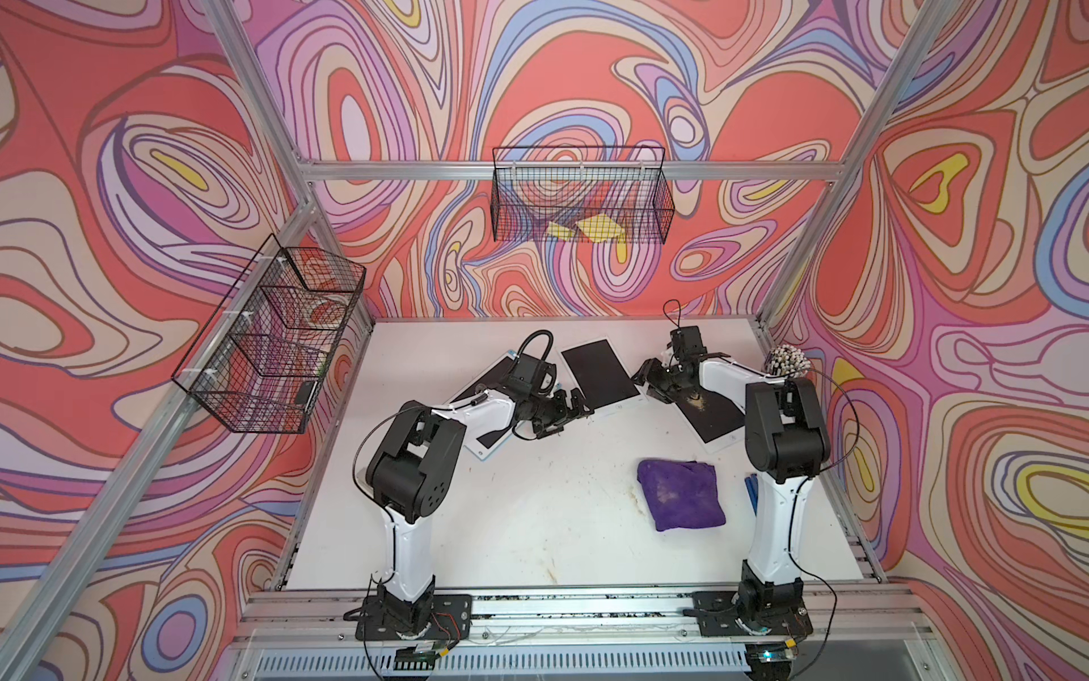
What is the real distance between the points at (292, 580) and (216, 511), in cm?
21.0
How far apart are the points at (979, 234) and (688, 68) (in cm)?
56.3
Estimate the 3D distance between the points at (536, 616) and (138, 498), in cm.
62.8
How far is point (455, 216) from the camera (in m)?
1.02
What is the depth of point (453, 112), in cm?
85.0
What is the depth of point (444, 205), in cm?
100.0
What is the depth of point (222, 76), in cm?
72.0
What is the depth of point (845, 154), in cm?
89.4
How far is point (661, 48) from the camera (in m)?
0.78
